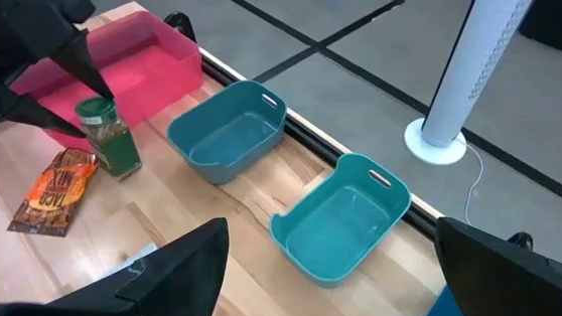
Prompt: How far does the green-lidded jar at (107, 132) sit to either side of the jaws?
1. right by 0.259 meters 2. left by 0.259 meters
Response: 2

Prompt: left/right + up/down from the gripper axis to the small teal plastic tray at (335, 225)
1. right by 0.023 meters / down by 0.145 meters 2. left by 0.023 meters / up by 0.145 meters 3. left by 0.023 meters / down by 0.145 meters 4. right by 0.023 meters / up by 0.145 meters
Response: 1

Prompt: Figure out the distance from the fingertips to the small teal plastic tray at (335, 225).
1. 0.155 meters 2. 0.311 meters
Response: 2

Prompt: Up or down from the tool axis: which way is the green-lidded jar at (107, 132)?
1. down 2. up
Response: 1

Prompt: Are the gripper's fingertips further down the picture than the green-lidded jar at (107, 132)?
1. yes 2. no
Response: 1

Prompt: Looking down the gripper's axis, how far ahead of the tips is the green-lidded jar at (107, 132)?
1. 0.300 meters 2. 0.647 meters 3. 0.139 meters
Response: 1

